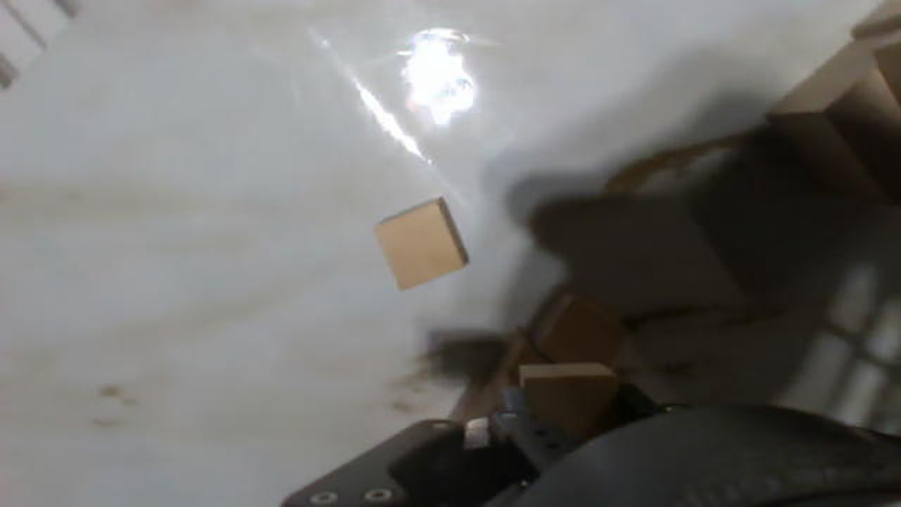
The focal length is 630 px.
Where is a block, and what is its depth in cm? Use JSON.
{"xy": [417, 234], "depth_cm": 26.8}
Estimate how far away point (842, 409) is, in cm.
30.9
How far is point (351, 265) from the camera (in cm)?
30.1
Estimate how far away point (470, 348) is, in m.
0.307
